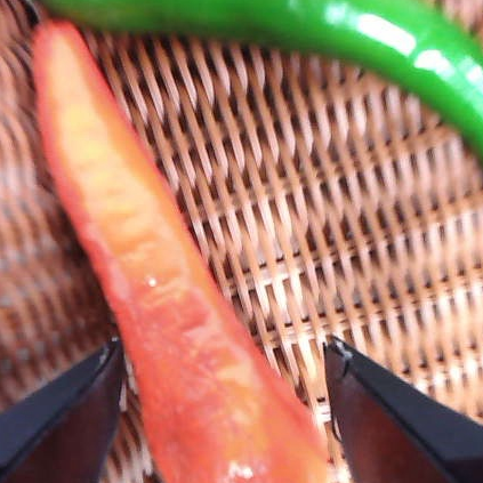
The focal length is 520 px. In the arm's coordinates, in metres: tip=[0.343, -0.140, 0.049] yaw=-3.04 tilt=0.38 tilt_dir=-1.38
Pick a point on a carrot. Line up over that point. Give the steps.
Carrot: at (159, 319)
Spot straight below the gripper: (225, 355)
Gap right in the image: about -0.016 m
Gap up in the image: about 0.011 m
Image right, in the arm's axes = (cos(yaw), sin(yaw)) = (cos(-3.04), sin(-3.04)) = (-0.995, -0.101)
Image up, in the arm's axes = (-sin(yaw), cos(yaw)) = (0.101, -0.995)
Move = gap right * image right + gap up * image up = -0.016 * (-0.995, -0.101) + 0.011 * (0.101, -0.995) = (0.017, -0.009) m
Target = tip + move = (0.343, -0.140) + (0.017, -0.009) = (0.360, -0.149) m
Length of the move = sqrt(0.017^2 + (-0.009)^2) = 0.019 m
Already lined up (within 0.02 m)? 0.019 < 0.02, so yes
